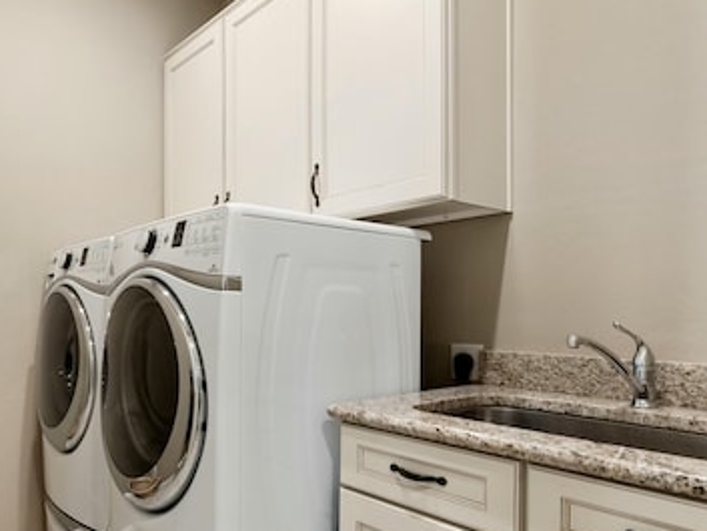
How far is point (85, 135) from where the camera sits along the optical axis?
243cm

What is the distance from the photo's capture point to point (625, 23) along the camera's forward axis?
5.33ft

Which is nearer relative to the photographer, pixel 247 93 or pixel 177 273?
pixel 177 273

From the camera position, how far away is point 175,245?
4.33 ft

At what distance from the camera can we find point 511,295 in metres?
1.81

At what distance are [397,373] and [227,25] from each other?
1.59 meters

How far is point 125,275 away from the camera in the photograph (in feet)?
4.87

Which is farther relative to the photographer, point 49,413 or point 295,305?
point 49,413

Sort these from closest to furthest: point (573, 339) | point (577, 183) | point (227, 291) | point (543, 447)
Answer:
point (543, 447), point (227, 291), point (573, 339), point (577, 183)

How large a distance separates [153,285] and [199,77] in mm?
1442

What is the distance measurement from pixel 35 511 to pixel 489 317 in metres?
1.93

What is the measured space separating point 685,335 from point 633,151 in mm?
482

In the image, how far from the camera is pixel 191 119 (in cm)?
252

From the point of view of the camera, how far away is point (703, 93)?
58.6 inches

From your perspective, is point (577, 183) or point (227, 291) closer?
point (227, 291)

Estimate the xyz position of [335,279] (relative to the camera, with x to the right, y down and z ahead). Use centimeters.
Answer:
(-5, 4, 145)

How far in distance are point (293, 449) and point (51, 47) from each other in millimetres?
2034

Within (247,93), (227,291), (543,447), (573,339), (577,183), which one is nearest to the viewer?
(543,447)

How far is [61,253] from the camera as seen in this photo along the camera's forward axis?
2.08 m

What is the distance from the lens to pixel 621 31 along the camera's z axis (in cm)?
163

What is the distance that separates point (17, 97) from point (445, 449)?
85.3 inches

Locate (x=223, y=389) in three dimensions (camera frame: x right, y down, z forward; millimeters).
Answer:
(-279, 264, 1184)

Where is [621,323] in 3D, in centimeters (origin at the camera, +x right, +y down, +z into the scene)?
(68, 16, 157)
